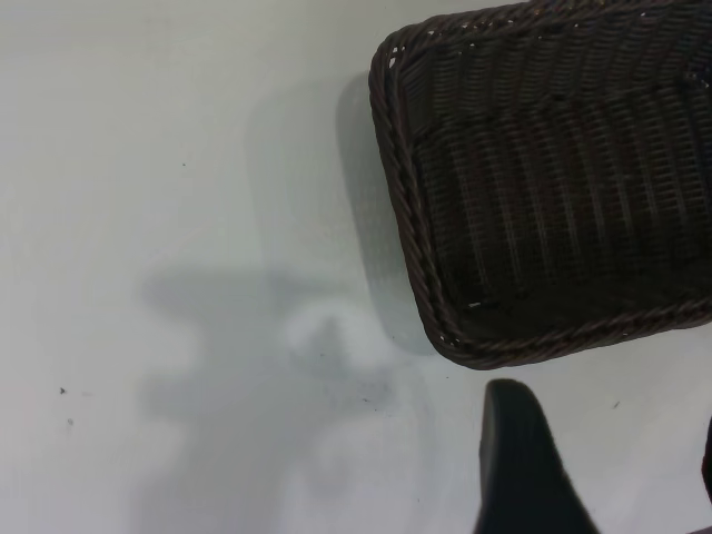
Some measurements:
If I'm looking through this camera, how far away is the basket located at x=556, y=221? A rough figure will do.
47 cm
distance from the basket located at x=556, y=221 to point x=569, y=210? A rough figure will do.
1 cm
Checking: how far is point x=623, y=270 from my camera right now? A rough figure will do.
47 cm
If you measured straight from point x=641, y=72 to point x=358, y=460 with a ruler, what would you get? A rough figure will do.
32 cm
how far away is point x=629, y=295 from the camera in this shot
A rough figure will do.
42 cm
